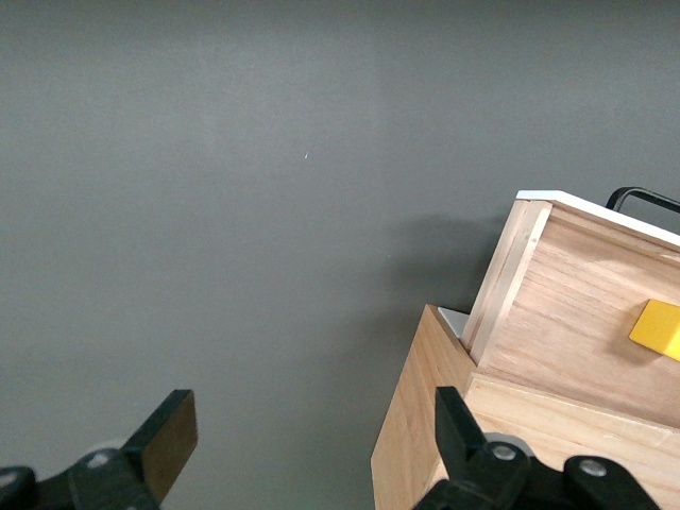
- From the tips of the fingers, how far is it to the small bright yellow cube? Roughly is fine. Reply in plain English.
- That's about 42 cm.
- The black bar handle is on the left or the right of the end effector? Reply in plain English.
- Pretty sure it's right.
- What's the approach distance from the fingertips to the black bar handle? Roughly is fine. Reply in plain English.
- 23 cm ahead.
